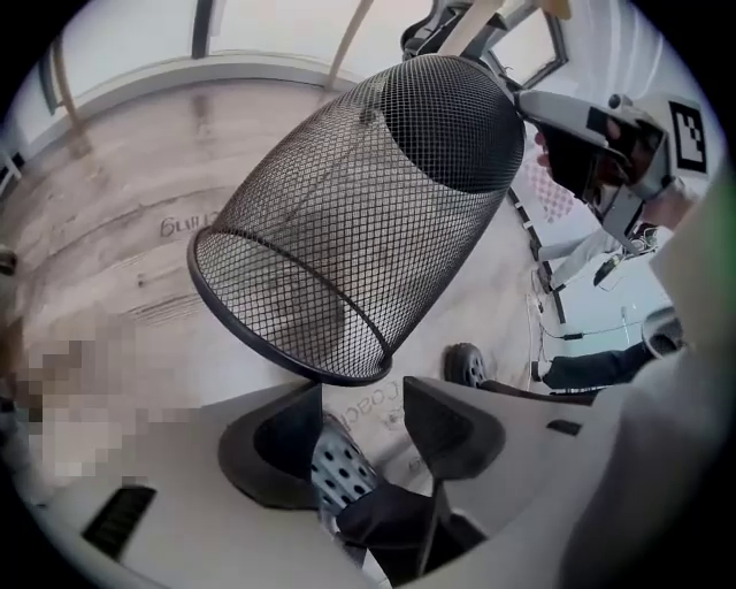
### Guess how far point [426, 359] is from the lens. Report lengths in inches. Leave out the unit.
14.2

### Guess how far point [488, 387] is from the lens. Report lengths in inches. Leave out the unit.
11.8

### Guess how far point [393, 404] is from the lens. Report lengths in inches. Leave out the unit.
11.6

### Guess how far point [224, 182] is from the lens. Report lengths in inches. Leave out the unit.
9.9

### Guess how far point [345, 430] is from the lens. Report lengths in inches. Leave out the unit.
8.4

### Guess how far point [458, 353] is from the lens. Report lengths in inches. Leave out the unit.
14.3

